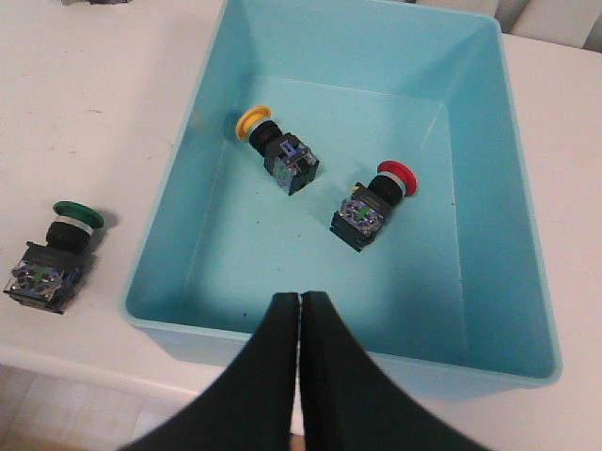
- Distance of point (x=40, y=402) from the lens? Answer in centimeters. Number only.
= 99.3
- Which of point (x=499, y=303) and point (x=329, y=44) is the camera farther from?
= point (x=329, y=44)
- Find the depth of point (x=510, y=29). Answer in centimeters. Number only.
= 58.3
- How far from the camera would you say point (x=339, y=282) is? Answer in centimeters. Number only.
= 36.9
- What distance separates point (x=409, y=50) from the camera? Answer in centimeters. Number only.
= 43.9
